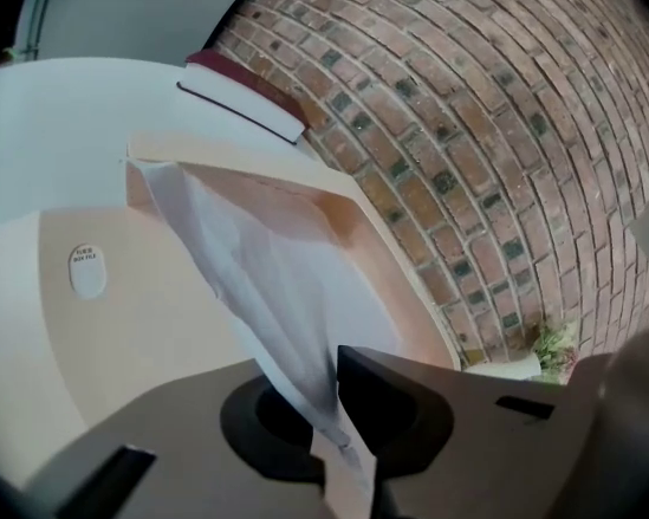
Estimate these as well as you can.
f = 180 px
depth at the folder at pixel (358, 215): 0.198 m.
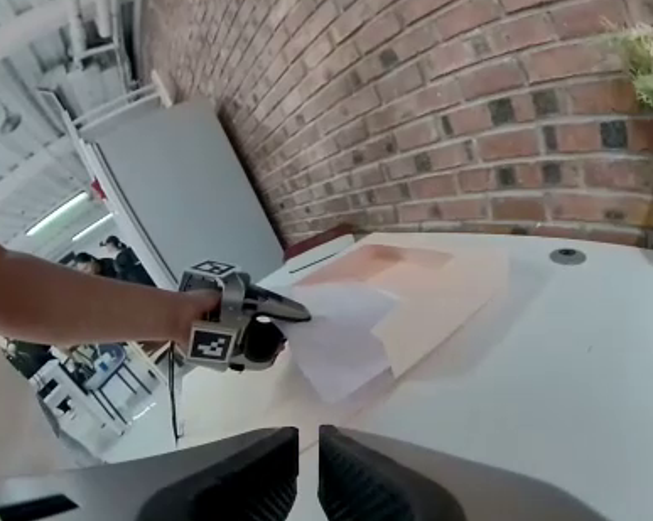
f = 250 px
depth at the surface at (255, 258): 1.222 m.
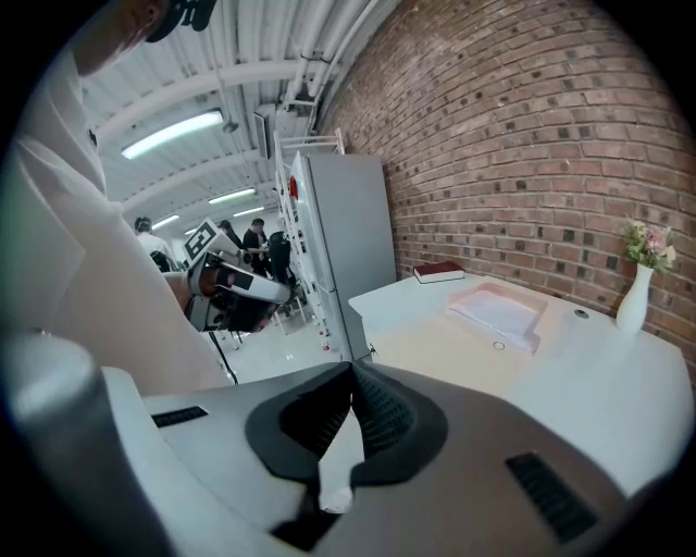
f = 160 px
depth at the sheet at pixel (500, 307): 0.452 m.
